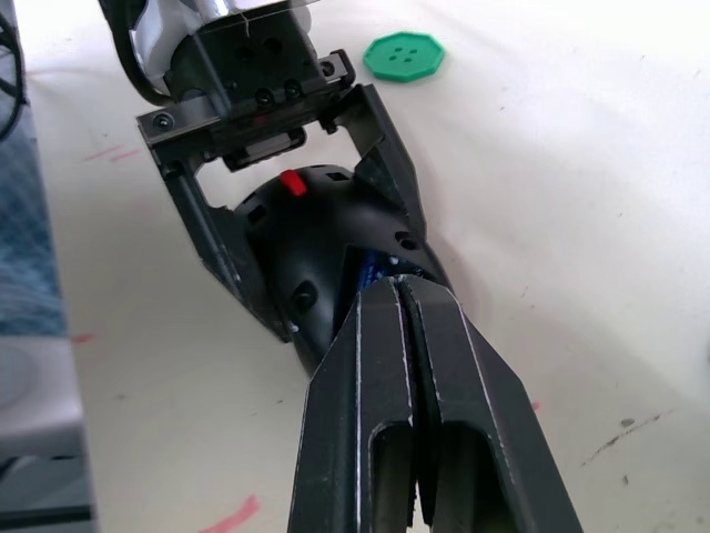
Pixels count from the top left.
Which of the surface at (359, 185) and the surface at (26, 406) is at the front, depth-wise?
(A) the surface at (359, 185) (B) the surface at (26, 406)
-> A
What's the range from the camera to the surface at (326, 81)?
(A) 0.154m (B) 0.303m (C) 0.040m (D) 0.078m
-> A
Along the viewing direction, how far away is the surface at (466, 287)?
(A) 0.166m (B) 0.362m
-> A
Depth ordering question: the surface at (459, 335) in front of the surface at (239, 373) relative to the camera?
(A) Yes (B) No
-> A
Estimate the distance that separates the surface at (67, 154) and the surface at (239, 373).
(A) 0.175m (B) 0.081m (C) 0.037m (D) 0.017m
-> A
what is distance of the surface at (67, 154) to the camera
(A) 0.237m (B) 0.074m (C) 0.133m (D) 0.423m
-> A
